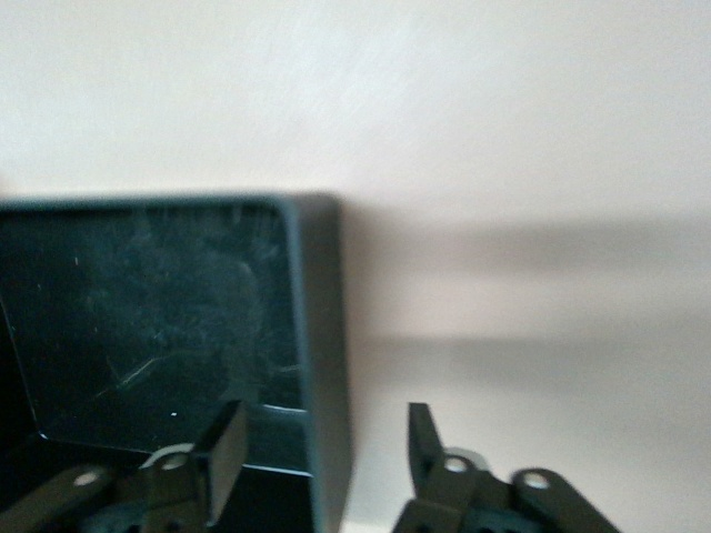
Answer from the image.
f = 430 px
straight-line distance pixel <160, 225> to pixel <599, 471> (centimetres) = 34.4
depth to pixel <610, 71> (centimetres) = 22.7
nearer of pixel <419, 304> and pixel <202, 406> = pixel <419, 304>
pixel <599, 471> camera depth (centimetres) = 28.1
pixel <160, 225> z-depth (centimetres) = 30.6
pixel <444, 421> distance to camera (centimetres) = 30.1
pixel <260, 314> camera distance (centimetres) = 30.7
